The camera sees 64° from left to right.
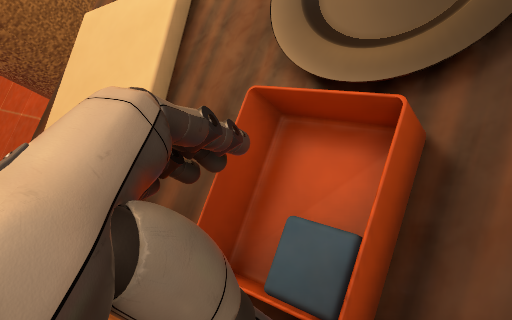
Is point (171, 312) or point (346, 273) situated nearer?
point (171, 312)

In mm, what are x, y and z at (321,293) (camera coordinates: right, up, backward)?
(43, -87, -269)

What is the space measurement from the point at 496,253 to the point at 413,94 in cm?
13.6

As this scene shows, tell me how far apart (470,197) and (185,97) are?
33.1 centimetres

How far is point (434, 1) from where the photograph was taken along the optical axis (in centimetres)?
34.8

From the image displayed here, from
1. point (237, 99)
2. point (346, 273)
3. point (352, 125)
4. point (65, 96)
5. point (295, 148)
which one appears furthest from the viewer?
point (65, 96)

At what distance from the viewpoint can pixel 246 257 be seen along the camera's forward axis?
1.196 feet

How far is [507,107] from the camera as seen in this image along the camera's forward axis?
0.292m

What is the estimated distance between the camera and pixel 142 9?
56.5cm

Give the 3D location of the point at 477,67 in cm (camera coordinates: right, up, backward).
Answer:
(16.9, 7.1, -31.4)

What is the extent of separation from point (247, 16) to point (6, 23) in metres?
0.785

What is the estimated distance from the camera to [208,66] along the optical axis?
49.2cm

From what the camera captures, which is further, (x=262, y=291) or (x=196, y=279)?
(x=262, y=291)

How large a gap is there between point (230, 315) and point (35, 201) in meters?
0.061

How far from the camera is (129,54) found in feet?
1.782

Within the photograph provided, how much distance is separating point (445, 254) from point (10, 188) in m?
0.274

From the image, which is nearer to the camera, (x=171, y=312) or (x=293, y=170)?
(x=171, y=312)

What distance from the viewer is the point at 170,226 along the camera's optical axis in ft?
0.331

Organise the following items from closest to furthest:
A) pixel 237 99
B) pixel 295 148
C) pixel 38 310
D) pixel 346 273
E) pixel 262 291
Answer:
pixel 38 310
pixel 346 273
pixel 262 291
pixel 295 148
pixel 237 99

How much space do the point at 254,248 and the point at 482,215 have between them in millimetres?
181

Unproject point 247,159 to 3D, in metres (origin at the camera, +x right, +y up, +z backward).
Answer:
(-0.008, 0.000, -0.368)

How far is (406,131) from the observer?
277mm

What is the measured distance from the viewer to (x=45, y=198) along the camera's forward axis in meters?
0.081
